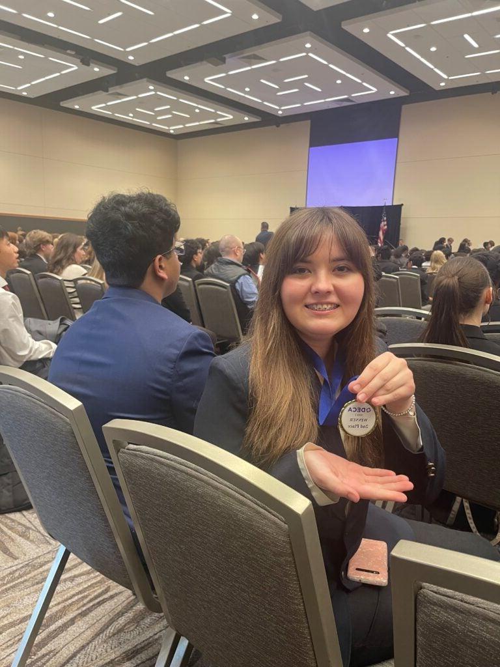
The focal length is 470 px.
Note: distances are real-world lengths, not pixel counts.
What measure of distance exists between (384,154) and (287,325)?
12497 mm

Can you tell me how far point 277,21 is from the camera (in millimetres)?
7520

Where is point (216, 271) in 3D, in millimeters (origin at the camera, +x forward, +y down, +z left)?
(4332, -570, 307)

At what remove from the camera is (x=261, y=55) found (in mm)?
8430

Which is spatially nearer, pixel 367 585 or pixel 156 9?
pixel 367 585

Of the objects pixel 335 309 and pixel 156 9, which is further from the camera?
pixel 156 9

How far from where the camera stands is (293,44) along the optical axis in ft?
25.9

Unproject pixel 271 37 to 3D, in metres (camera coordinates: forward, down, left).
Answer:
(8.58, -5.37, -0.38)

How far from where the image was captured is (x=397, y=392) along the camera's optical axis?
2.86 feet

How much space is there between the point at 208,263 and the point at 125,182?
1161 cm

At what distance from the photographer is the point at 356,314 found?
1.10m

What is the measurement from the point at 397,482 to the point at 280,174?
14534 mm

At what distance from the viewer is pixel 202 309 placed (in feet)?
13.6

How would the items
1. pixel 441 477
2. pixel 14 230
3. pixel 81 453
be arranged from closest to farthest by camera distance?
pixel 81 453, pixel 441 477, pixel 14 230

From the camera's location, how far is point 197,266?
579 cm

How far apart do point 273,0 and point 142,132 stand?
9594 mm

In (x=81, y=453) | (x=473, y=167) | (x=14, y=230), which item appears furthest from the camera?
(x=14, y=230)

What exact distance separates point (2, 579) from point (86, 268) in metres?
3.31

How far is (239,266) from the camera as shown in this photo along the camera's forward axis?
4.30 metres

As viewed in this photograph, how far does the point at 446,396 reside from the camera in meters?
1.33

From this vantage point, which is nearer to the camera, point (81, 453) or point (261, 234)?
point (81, 453)

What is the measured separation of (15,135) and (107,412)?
14.5 m

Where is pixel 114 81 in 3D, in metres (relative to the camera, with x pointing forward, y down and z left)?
(10.95, -5.83, 3.13)
